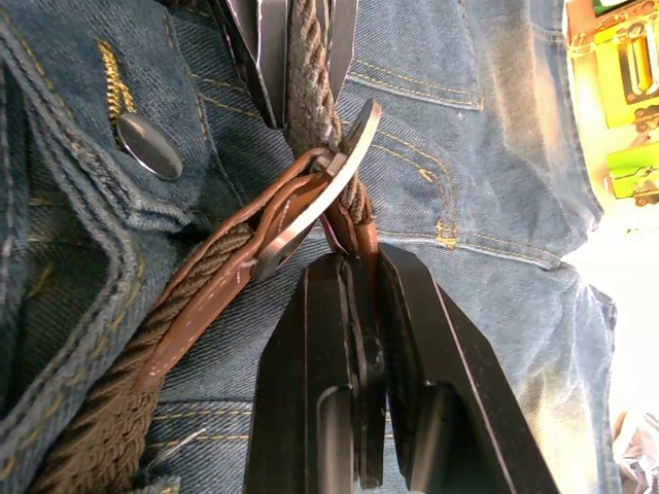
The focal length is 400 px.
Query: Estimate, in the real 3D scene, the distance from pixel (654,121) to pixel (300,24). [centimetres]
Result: My estimate is 46.4 cm.
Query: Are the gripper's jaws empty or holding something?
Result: Holding something
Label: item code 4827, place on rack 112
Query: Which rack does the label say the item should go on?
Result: The label says it should go on rack 112.
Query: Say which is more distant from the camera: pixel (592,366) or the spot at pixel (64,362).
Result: Pixel (592,366) is the more distant one.
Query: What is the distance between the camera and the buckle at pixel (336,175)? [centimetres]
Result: Estimated at 7.9 cm.
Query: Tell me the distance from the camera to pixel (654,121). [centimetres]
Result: Pixel (654,121) sits about 39.9 cm away.
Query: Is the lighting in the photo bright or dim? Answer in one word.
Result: Bright
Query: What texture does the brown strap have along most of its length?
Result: It has a woven, braided texture.
